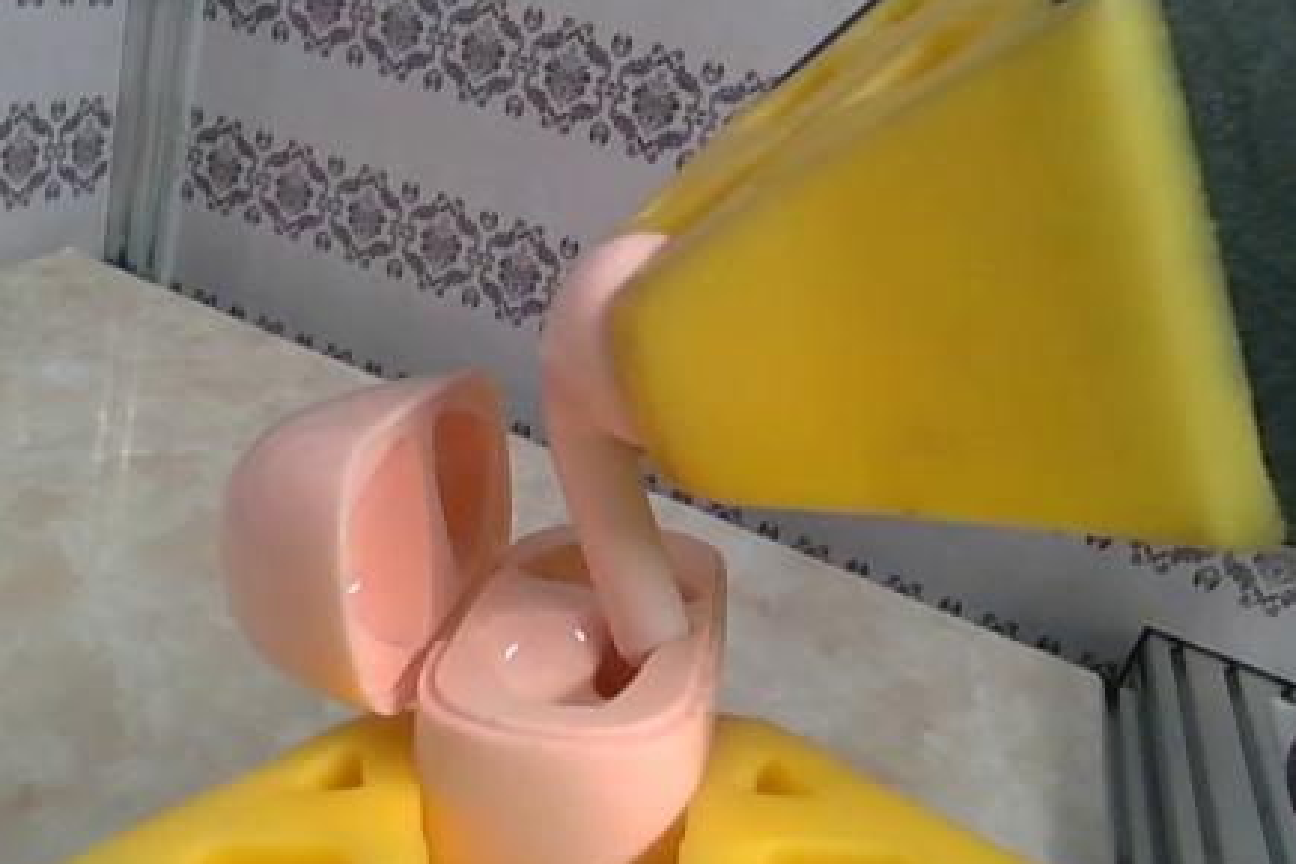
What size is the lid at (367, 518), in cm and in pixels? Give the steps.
Actual size ≈ 2.3 cm
Edge pixels: (367, 388), (367, 707)
Apparent size = 707 - 388 = 319 px
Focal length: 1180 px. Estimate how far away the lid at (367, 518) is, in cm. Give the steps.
Distance = focal length × actual size / apparent size = 1180 × 2.3 / 319 = 8.5 cm
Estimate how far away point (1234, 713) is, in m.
0.616
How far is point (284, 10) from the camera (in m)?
0.793
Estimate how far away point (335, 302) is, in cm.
83.9
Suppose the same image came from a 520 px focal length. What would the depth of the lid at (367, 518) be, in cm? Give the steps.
Distance = focal length × actual size / apparent size = 520 × 2.3 / 319 = 3.7 cm
